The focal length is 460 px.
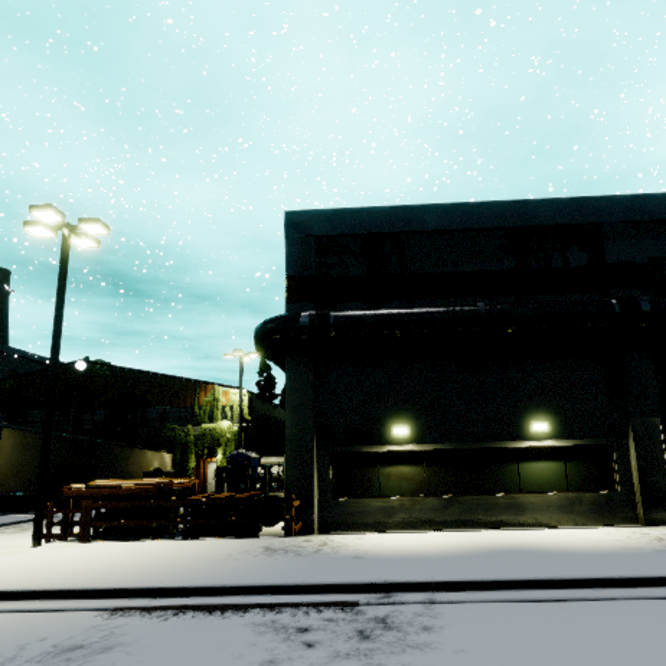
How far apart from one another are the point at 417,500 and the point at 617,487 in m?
6.32

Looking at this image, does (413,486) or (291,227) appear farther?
(291,227)

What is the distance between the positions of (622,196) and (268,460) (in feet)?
94.3

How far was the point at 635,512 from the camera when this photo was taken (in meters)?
13.1

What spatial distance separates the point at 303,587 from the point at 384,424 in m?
7.39

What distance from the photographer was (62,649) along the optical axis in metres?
6.25

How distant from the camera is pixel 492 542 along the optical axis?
1090 cm

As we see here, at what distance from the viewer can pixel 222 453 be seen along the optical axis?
32237mm

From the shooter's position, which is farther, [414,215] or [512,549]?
[414,215]

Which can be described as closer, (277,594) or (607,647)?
(607,647)

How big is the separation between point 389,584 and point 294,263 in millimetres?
11274

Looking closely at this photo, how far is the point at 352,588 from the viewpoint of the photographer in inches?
309

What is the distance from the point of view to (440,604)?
7.25 metres

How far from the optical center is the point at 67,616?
7679 millimetres

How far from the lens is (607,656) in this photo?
16.5 feet

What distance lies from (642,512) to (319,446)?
10.2 m

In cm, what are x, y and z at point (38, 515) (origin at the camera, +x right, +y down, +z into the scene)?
(-834, 528, 1342)

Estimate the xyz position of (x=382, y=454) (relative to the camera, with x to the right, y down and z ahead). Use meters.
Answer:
(1.68, 4.04, 14.70)

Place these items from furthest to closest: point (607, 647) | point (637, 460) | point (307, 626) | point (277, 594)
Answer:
point (637, 460) > point (277, 594) > point (307, 626) > point (607, 647)

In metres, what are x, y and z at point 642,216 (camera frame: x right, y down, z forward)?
(10.68, -3.92, 15.48)

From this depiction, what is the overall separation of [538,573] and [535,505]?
651 centimetres

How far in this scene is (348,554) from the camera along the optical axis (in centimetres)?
1031

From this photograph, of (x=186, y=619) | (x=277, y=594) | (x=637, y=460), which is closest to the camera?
(x=186, y=619)
